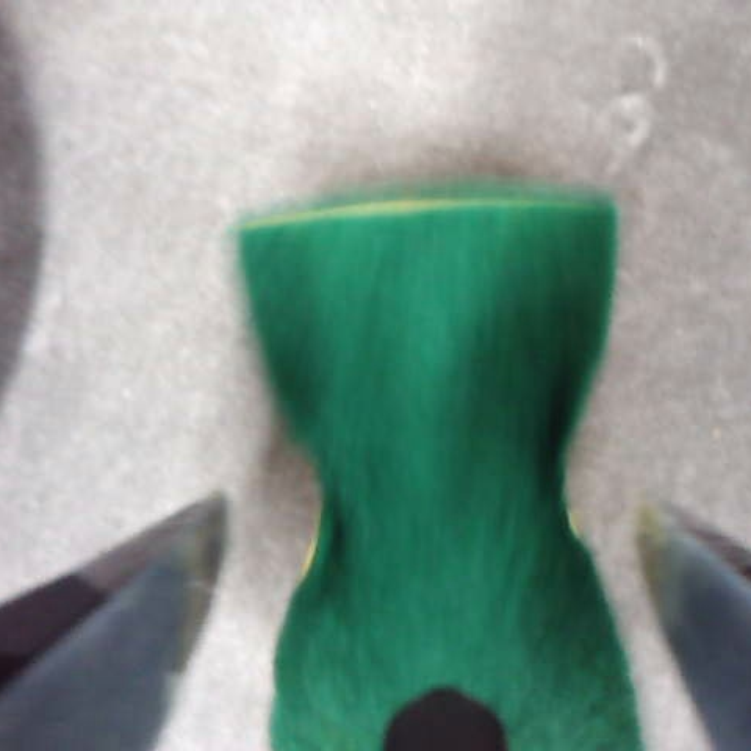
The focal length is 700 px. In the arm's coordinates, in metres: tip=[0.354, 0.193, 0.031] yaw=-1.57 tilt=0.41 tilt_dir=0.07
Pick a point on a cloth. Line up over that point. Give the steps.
Cloth: at (437, 499)
Going straight down, the gripper lands at: (432, 509)
Offset right in the image ≈ 0.001 m
Offset up in the image ≈ 0.004 m
Image right, in the arm's axes = (cos(yaw), sin(yaw)) = (cos(-1.57), sin(-1.57)) = (0.001, -1.000)
Image up, in the arm's axes = (-sin(yaw), cos(yaw)) = (1.000, 0.001)
Move = offset right · image right + offset up · image up = 0.001 · (0.001, -1.000) + 0.004 · (1.000, 0.001) = (0.004, -0.001) m
Goal = tip + move = (0.354, 0.193) + (0.004, -0.001) = (0.358, 0.192) m
Distance to move = √(0.004² + (-0.001)²) = 0.004 m
Lined up before the move (within 0.02 m)? 0.004 < 0.02, so yes
